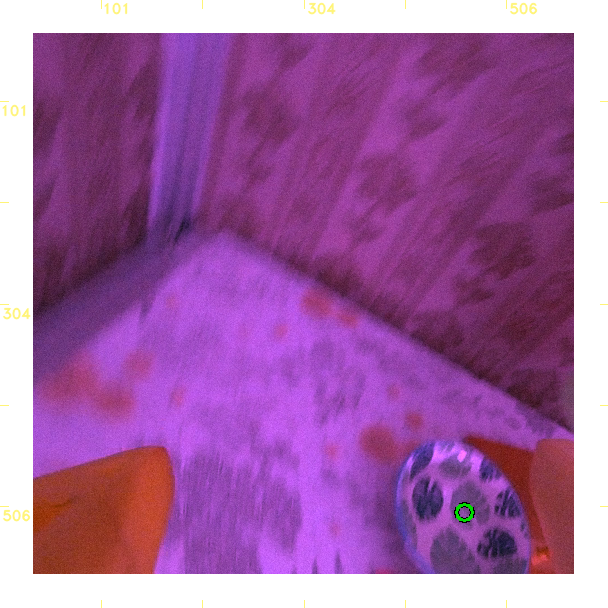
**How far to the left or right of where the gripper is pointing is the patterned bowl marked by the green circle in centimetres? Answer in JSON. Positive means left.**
{"left_cm": -10.6}

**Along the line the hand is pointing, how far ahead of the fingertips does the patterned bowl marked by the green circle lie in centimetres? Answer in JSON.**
{"estimate_cm": 20.4}

